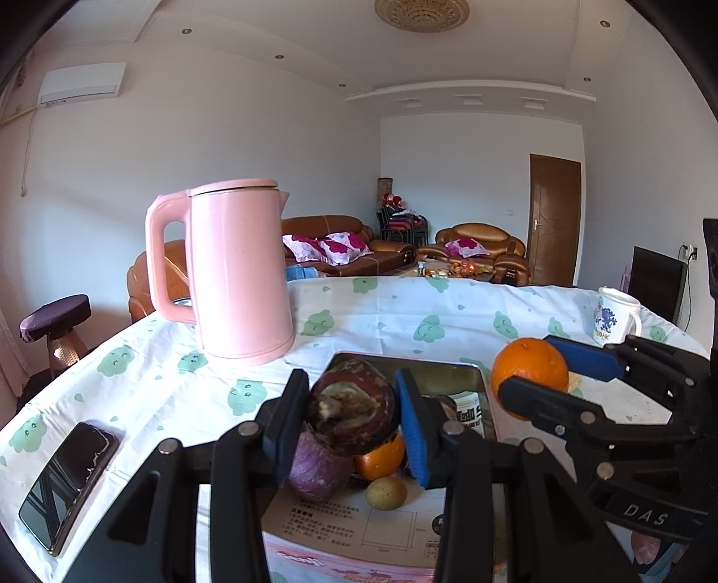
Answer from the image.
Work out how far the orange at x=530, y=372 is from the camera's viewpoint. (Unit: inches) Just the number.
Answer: 4.2
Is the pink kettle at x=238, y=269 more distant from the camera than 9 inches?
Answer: yes
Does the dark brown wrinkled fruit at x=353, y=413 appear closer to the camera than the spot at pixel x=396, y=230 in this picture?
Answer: yes
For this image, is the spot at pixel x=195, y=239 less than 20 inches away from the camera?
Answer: yes
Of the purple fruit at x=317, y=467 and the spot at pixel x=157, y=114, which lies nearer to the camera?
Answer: purple fruit at x=317, y=467
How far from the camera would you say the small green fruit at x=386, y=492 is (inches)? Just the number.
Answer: 5.6
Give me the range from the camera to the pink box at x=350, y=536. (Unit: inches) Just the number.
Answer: 5.1
